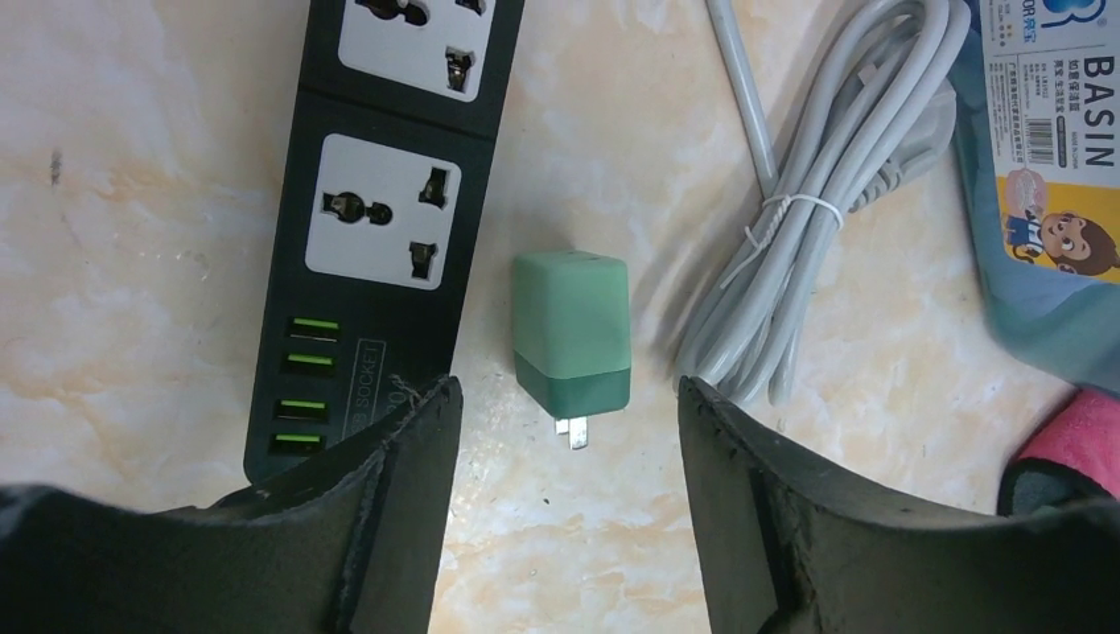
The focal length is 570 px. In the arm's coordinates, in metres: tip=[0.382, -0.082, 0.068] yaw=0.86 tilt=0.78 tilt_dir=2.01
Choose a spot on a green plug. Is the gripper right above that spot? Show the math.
Green plug: pixel (569, 283)
Going straight down, the gripper lands at: (550, 376)
Offset right in the picture ≈ 0.006 m
Offset up in the picture ≈ 0.027 m
Picture right, in the arm's axes = (cos(yaw), sin(yaw)) = (cos(0.86), sin(0.86)) = (0.652, 0.758)
Picture up, in the arm's axes = (-sin(yaw), cos(yaw)) = (-0.758, 0.652)
Move = offset right · picture right + offset up · picture up = 0.006 · (0.652, 0.758) + 0.027 · (-0.758, 0.652) = (-0.017, 0.022) m
Target = tip + move = (0.382, -0.082) + (-0.017, 0.022) = (0.365, -0.060) m
Distance to move = √((-0.017)² + 0.022²) = 0.028 m
Lined up (within 0.02 m)? 0.028 ≥ 0.02, so no
